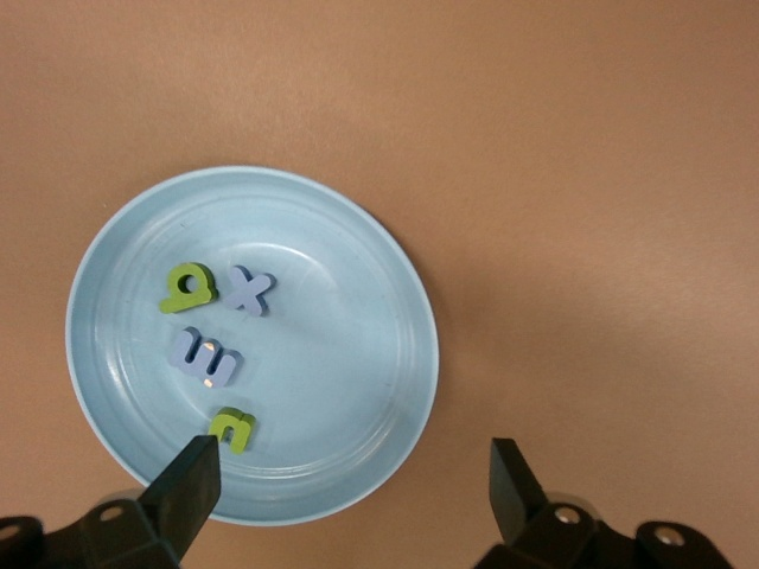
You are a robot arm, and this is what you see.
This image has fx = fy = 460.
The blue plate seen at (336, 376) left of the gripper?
Yes
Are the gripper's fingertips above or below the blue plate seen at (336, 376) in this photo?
Below
